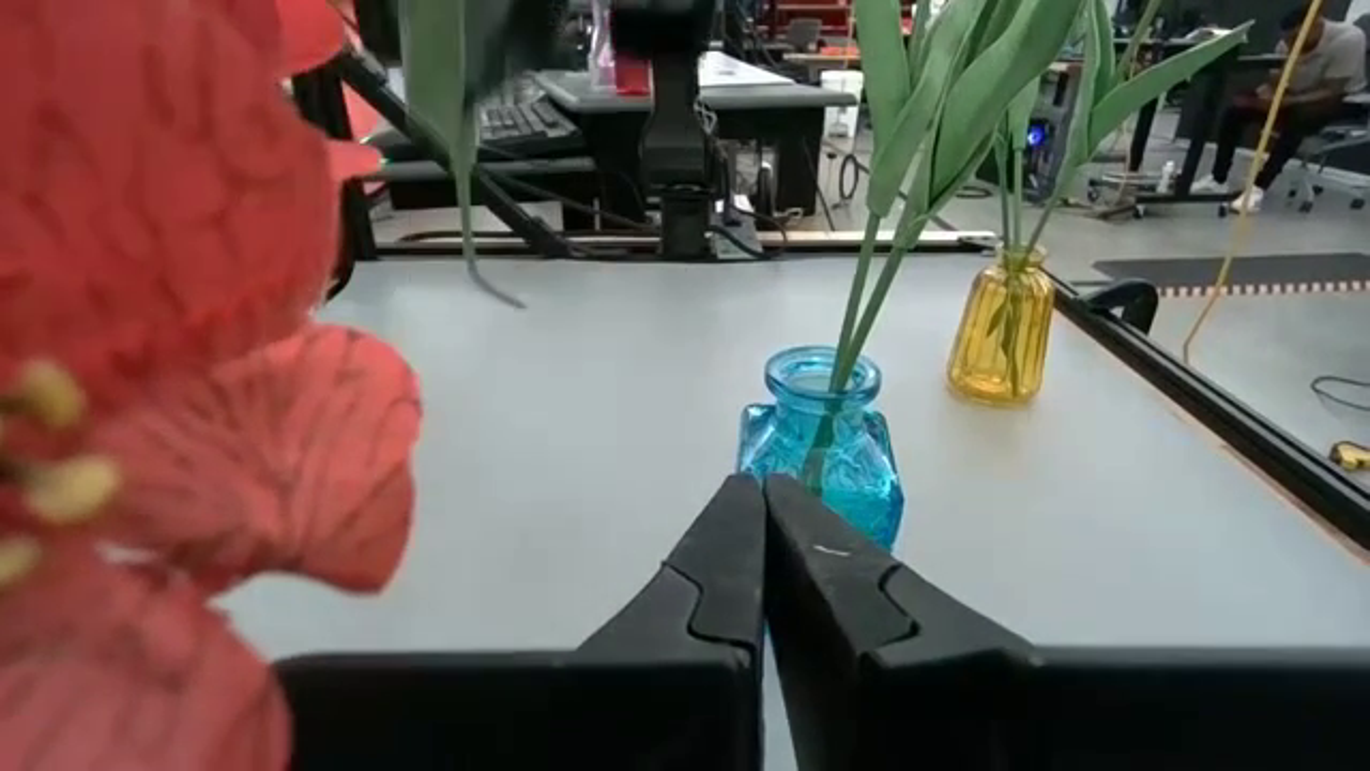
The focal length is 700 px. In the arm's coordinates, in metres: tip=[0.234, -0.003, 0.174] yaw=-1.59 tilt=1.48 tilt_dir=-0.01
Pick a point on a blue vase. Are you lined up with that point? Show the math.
Blue vase: at (859, 489)
Where the gripper would land if lowered vertically: below the picture
Error right in the picture ≈ 0.052 m
Error up in the picture ≈ 0.140 m
Picture right, in the arm's axes = (cos(yaw), sin(yaw)) = (cos(-1.59), sin(-1.59)) = (-0.019, -1.000)
Picture up, in the arm's axes = (-sin(yaw), cos(yaw)) = (1.000, -0.019)
Move = error right * picture right + error up * picture up = 0.052 * (-0.019, -1.000) + 0.140 * (1.000, -0.019) = (0.139, -0.055) m
Goal = tip + move = (0.234, -0.003) + (0.139, -0.055) = (0.373, -0.058) m
Distance to move = sqrt(0.139^2 + (-0.055)^2) = 0.149 m
Lined up (within 0.02 m)? 0.149 >= 0.02, so no
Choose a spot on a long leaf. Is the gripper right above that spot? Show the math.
Long leaf: at (1124, 99)
Where the gripper would land if lowered vertically: below the picture
Error right in the picture ≈ 0.220 m
Error up in the picture ≈ 0.320 m
Picture right, in the arm's axes = (cos(yaw), sin(yaw)) = (cos(-1.59), sin(-1.59)) = (-0.019, -1.000)
Picture up, in the arm's axes = (-sin(yaw), cos(yaw)) = (1.000, -0.019)
Move = error right * picture right + error up * picture up = 0.220 * (-0.019, -1.000) + 0.320 * (1.000, -0.019) = (0.316, -0.226) m
Goal = tip + move = (0.234, -0.003) + (0.316, -0.226) = (0.550, -0.229) m
Distance to move = sqrt(0.316^2 + (-0.226)^2) = 0.388 m
Lined up (within 0.02 m)? 0.388 >= 0.02, so no
